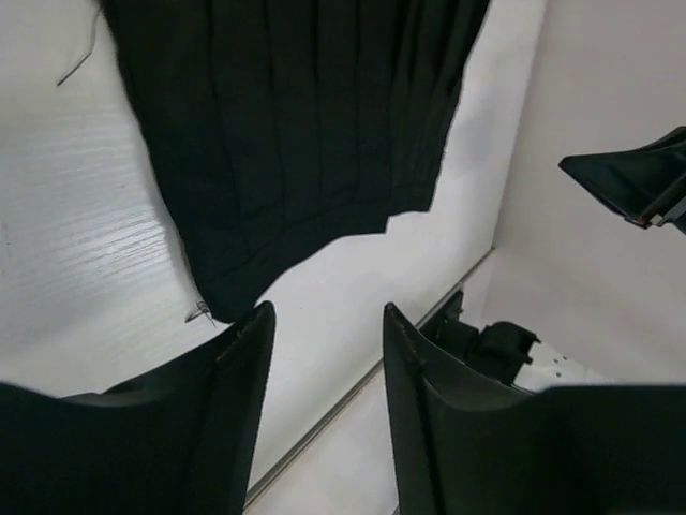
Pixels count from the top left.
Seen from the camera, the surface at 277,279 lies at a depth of 31.7 cm.
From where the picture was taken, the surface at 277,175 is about 27.9 cm away.
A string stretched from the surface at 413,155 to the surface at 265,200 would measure 20.5 cm.
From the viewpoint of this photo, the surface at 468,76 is 51.1 cm away.
